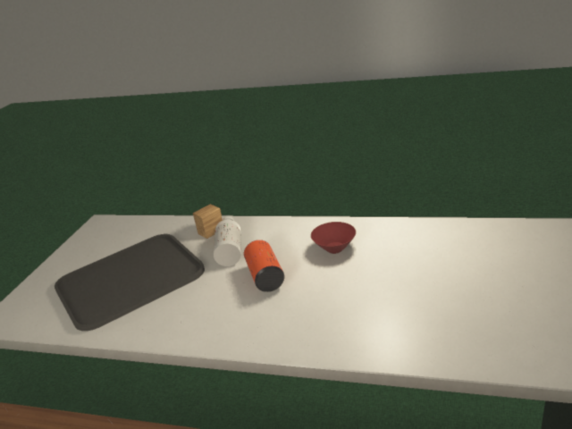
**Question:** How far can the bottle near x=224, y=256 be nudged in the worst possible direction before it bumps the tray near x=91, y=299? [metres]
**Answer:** 0.032

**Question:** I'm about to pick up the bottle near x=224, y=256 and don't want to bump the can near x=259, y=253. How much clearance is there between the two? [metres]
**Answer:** 0.016

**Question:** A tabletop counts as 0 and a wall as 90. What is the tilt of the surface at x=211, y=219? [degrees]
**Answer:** 89

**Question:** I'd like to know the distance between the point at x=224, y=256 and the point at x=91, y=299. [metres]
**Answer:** 0.316

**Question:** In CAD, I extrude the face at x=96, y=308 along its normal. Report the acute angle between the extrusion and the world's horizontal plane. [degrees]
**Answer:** 90

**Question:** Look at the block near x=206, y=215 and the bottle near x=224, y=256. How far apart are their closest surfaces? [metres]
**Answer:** 0.012

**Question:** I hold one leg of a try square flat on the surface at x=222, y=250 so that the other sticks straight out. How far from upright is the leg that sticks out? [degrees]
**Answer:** 89

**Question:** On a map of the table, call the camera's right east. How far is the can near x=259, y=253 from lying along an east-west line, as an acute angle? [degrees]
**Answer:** 74

